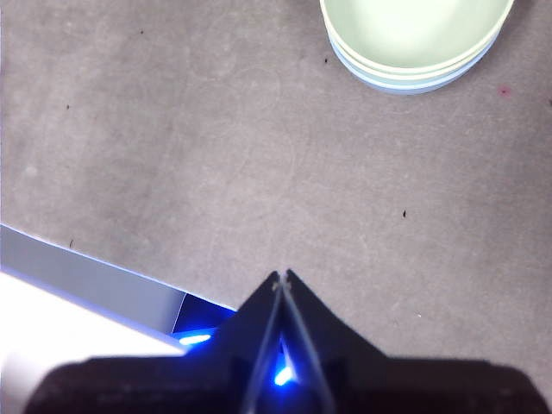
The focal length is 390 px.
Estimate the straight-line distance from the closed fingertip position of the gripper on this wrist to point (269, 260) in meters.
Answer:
0.238

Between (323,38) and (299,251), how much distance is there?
210 mm

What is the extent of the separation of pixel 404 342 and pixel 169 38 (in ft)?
1.276

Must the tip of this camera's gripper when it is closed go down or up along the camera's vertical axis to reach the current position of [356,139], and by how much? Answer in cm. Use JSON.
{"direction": "up", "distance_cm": 8.8}

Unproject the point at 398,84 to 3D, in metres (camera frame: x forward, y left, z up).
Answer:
(0.309, -0.092, 0.096)

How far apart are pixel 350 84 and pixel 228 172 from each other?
5.76 inches

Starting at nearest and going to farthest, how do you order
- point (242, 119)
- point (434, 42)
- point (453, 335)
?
point (453, 335) < point (434, 42) < point (242, 119)

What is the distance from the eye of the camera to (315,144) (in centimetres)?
37.2

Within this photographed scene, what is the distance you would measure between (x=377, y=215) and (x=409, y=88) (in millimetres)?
110

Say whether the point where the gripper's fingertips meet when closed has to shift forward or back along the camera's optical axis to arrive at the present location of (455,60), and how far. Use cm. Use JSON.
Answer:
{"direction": "forward", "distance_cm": 14.6}

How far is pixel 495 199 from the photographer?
1.068ft

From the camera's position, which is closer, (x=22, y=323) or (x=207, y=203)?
(x=207, y=203)

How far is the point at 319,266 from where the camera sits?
0.357 metres

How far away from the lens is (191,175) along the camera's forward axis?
1.317 feet

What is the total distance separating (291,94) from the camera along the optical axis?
38.4 cm

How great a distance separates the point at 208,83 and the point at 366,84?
163 mm

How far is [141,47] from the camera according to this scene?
17.19 inches

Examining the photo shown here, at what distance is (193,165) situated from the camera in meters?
0.402

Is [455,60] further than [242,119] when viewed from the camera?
No

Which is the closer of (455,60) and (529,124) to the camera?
(455,60)

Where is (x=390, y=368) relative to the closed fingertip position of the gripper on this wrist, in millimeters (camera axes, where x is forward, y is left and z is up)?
(-77, -16, 2)

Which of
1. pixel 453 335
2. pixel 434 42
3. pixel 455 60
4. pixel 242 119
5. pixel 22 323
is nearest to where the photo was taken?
pixel 455 60

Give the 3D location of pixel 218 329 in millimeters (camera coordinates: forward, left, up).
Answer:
(91, 15, -29)

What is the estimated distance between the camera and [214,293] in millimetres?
380

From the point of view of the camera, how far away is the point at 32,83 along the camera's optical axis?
473 millimetres

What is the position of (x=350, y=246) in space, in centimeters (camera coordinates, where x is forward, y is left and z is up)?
(35.2, -6.1, -3.7)

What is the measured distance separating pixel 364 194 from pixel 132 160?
9.83 inches
